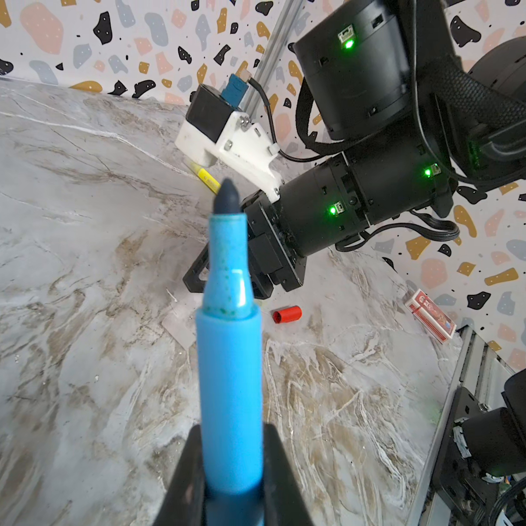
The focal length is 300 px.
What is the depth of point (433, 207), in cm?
19.9
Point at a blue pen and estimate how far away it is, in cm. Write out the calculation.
Pixel: (239, 475)
Edges: (197, 353), (261, 351)
Apparent span = sqrt((261 - 197)**2 + (353 - 351)**2) = 64 px
Physical span ~ 1.3 cm
Distance from the camera = focal length * physical span / apparent span = 300 * 1.3 / 64 = 6.1 cm
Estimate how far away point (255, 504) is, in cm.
6.4
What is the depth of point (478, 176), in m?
0.169
